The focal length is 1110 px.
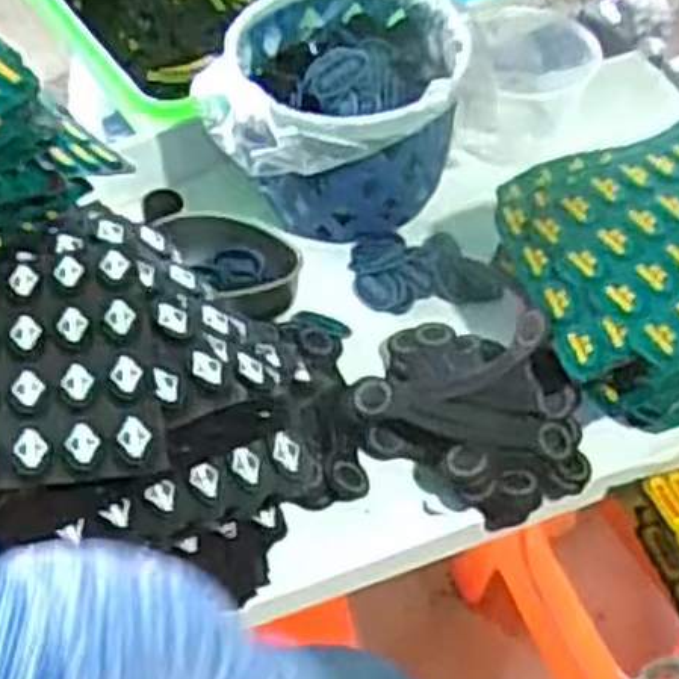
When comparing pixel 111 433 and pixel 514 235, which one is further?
pixel 514 235

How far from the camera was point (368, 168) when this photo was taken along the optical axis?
75.4 centimetres

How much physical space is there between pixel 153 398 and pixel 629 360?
0.30m

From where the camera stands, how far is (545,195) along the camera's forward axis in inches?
28.55

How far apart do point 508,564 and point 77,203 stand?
2.233 feet

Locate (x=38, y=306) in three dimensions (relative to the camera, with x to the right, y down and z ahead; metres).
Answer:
(-0.148, -0.016, 0.544)

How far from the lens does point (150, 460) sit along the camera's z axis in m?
0.49

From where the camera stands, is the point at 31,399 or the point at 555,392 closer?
the point at 31,399

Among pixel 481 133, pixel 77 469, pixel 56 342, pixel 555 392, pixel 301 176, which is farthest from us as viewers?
pixel 481 133

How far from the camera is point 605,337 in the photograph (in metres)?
0.67

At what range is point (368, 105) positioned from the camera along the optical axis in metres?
0.75

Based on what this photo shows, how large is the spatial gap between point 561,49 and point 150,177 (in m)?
0.34

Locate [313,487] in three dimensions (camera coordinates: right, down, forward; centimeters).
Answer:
(-1.6, 9.2, 68.0)

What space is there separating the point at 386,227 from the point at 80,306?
0.33 metres

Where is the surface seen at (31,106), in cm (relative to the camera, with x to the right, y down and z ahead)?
(-16.6, -12.4, 60.3)

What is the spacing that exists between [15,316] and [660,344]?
36.0 centimetres

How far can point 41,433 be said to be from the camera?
0.49 meters

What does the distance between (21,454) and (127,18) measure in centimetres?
64.4

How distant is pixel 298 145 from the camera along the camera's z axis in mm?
730

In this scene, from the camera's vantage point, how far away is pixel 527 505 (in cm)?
66.3

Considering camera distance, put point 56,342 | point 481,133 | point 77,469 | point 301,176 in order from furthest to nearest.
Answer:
point 481,133 → point 301,176 → point 56,342 → point 77,469

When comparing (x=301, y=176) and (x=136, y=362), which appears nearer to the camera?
(x=136, y=362)

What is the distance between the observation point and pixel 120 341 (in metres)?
0.53
